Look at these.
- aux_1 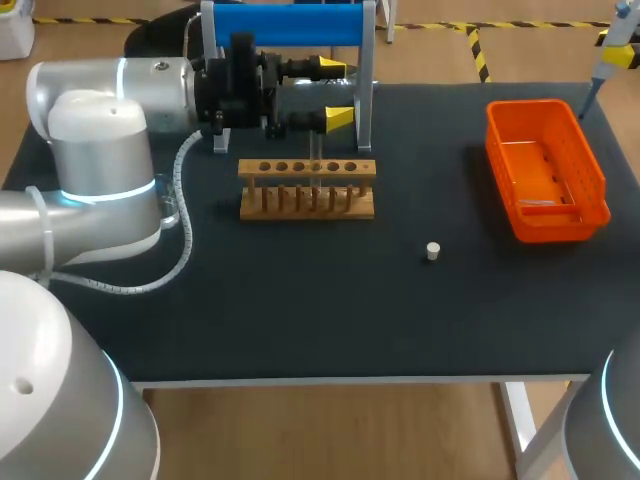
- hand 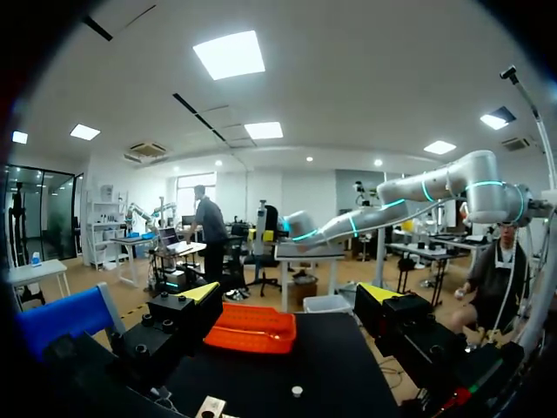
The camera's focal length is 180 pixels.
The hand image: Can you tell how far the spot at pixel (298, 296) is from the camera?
2.18 metres.
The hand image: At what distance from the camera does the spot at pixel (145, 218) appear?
2.12 metres.
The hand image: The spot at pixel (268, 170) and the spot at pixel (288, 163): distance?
0.79 metres.
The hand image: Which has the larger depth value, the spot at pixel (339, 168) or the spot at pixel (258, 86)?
The spot at pixel (339, 168).
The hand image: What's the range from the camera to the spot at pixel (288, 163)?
4.77 metres.
